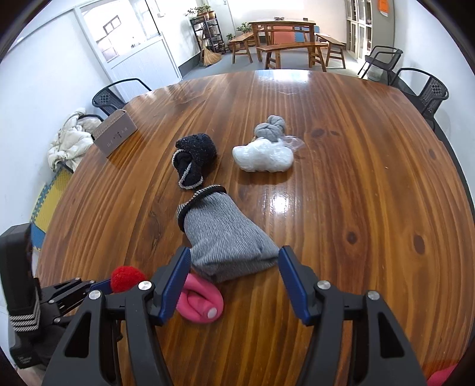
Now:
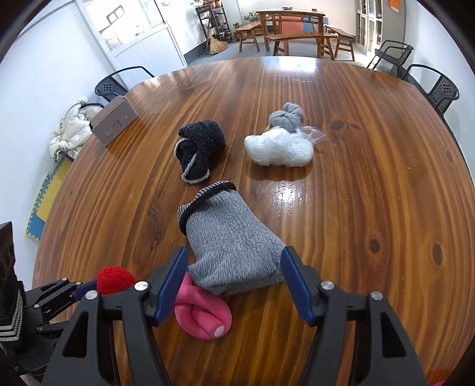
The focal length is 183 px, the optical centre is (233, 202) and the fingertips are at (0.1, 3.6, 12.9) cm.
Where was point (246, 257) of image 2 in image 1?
[235, 242]
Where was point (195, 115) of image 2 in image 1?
[190, 127]
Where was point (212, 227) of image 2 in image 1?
[206, 220]
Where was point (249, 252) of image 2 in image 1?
[237, 239]
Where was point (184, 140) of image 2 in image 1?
[180, 151]
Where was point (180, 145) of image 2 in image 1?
[177, 155]
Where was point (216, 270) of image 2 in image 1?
[210, 251]
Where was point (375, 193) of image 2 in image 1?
[352, 192]
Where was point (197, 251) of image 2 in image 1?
[193, 240]
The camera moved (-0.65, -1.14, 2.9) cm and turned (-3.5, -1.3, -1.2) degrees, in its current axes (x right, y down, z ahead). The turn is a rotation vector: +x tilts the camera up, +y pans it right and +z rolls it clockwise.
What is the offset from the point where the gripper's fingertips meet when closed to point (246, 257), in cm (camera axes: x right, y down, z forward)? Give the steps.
In image 1: (235, 242)
Lens distortion: small
With the camera's turn undone = (235, 242) rotated by (3.5, 1.3, 1.2) degrees = (238, 231)
Shift in y = 231 − 257 = -26 px
Pixels from centre = 231 − 202 = 29 px
Depth = (focal length × move down − pixels from centre × move ahead) ÷ shift = (183 × (-1.14) − 29 × 2.9) ÷ (-26) = (-208.62 − 84.1) ÷ (-26) = -292.72 ÷ (-26) = 11.3 cm
Right of the camera = (x − centre x) × depth ÷ focal length = (246 − 233) × 11.3 ÷ 183 = 0.8 cm
Down from the camera = (y − centre y) × depth ÷ focal length = (257 − 202) × 11.3 ÷ 183 = 3.4 cm
Offset = (right, down, depth) − fingertips = (0.8, 3.4, 11.3) − (0.1, 3.6, 12.9) = (0.7, -0.2, -1.6) cm
If I closed now, would that point be between the fingertips? yes
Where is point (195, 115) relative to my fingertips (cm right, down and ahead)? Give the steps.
In image 1: (190, 127)
Lens distortion: too large to triangulate
Depth by eye ≈ 28.8 cm
Right of the camera ≈ -6.6 cm
Down from the camera ≈ -15.2 cm
Offset = (right, down, depth) − fingertips = (-6.6, -15.2, 28.8) − (0.1, 3.6, 12.9) = (-6.7, -18.8, 15.9) cm
If I closed now, would that point be between the fingertips? no
